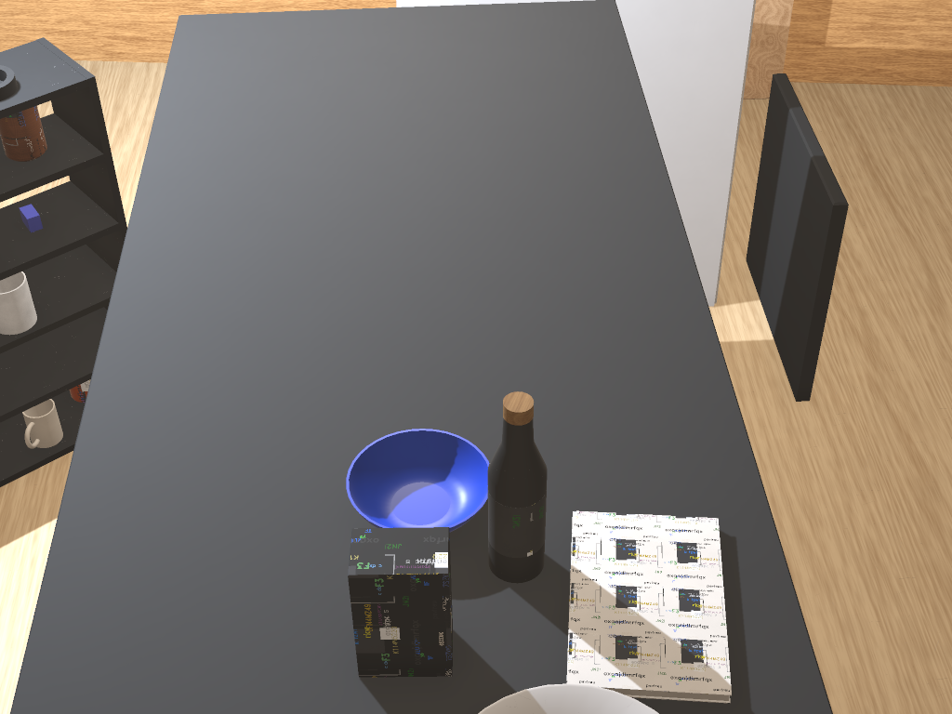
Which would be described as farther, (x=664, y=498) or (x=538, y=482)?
(x=664, y=498)

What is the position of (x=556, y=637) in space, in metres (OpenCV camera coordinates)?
(0.082, 0.285, 1.382)

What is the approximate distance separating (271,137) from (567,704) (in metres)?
1.148

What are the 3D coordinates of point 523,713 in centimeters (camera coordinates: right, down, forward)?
(4.6, 34.0, 129.5)

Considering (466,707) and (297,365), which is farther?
(297,365)

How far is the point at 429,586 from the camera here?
1.257 m

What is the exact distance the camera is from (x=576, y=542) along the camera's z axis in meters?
1.461

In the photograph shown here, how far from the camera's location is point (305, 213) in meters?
1.970

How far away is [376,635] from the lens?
130.3 cm

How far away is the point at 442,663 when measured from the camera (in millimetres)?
1332

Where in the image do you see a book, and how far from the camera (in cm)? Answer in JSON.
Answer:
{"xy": [648, 607], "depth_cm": 139.3}

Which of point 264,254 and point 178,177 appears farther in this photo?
point 178,177

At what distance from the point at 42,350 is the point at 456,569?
1693 mm

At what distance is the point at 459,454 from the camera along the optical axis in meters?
1.548

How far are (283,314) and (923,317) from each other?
1.924 meters

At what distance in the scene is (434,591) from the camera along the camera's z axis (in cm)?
126.2

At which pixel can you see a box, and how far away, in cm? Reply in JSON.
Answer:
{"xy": [402, 601], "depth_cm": 127.1}

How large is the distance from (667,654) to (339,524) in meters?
0.390

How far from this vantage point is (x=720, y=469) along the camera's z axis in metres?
1.563
